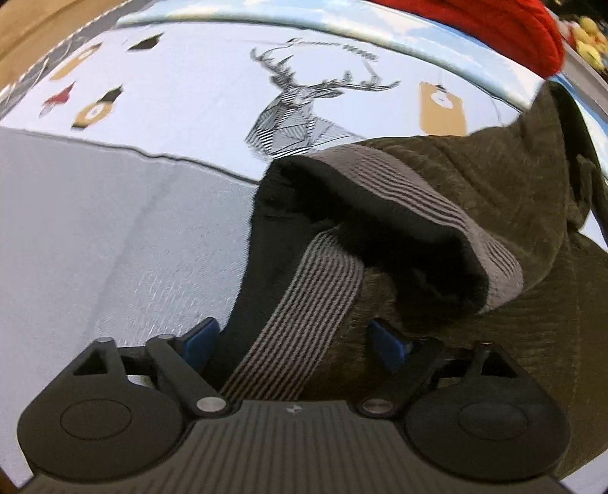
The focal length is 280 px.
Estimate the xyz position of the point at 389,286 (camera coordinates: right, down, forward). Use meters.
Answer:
(0.050, 0.017, 0.145)

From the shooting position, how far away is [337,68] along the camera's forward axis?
0.285 metres

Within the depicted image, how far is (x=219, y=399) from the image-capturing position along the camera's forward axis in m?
0.062

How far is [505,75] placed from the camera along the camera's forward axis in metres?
0.371

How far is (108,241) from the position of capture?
0.173 metres

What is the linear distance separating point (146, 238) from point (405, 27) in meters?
0.591

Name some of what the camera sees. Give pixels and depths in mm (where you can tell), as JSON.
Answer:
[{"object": "red folded blanket", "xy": [494, 27]}, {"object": "bed sheet", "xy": [95, 235], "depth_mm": 174}]

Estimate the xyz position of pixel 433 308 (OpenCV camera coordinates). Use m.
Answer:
(0.072, 0.029, 0.135)

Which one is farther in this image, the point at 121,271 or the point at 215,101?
the point at 215,101

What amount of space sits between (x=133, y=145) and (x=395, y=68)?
1.083 feet

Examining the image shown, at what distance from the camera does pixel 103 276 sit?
162 mm

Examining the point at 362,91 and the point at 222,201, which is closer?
the point at 222,201

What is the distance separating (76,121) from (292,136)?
26.4 centimetres

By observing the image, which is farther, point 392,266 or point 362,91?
point 362,91

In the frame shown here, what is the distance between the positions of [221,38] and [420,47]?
322mm

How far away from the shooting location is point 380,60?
307mm

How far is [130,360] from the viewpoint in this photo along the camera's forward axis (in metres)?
0.083

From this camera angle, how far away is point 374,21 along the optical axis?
0.393m
